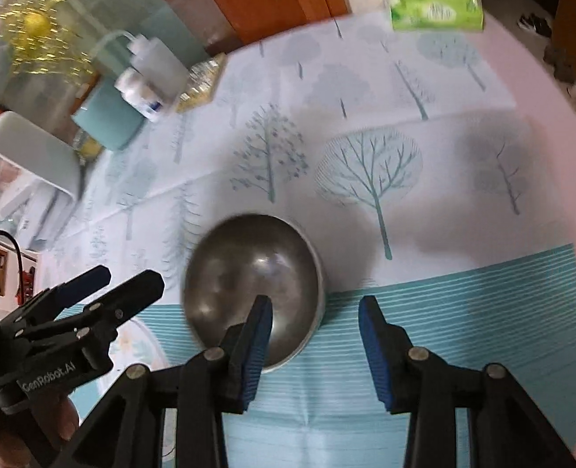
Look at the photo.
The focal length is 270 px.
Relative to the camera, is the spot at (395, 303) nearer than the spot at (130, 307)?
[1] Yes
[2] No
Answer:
2
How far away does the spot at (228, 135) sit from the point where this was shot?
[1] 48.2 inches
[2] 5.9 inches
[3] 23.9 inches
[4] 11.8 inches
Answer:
4
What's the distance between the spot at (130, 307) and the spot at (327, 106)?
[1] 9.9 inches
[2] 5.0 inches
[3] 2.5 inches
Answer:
1
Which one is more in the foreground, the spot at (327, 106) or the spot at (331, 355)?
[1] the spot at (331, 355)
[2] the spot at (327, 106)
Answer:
1
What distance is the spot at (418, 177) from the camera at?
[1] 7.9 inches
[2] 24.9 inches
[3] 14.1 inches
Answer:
1
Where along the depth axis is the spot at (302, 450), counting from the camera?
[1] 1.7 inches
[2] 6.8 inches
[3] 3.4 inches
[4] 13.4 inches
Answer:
2
